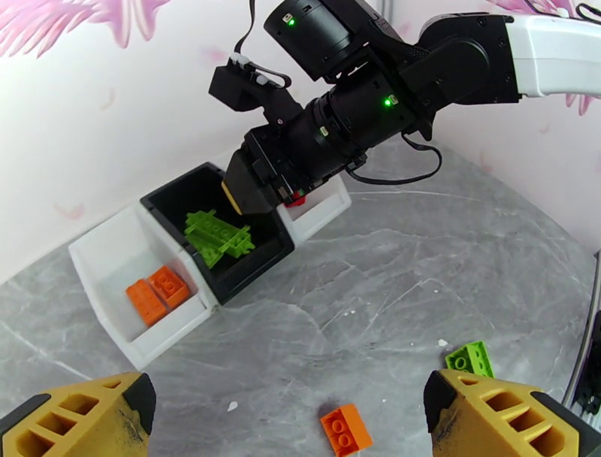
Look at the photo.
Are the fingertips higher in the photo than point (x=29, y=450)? Yes.
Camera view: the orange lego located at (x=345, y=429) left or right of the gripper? That's right.
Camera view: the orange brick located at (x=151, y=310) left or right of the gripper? That's left.
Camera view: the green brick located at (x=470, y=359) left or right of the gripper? That's right.
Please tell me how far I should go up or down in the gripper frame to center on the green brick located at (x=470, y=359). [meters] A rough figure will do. In the tool frame, the vertical correction needed to align with the green brick located at (x=470, y=359) is 0.16 meters down.
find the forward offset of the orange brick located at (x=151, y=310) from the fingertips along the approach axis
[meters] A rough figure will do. The orange brick located at (x=151, y=310): 0.21 meters.
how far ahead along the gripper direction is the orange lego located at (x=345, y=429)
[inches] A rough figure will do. 3 inches in the pointing direction.
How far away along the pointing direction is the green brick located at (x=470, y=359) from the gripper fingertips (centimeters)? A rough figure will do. 13 centimeters ahead.
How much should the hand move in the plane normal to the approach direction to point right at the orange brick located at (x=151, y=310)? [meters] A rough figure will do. It's 0.17 meters left and 0.15 meters down in the gripper's frame.
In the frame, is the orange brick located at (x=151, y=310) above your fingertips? Yes.
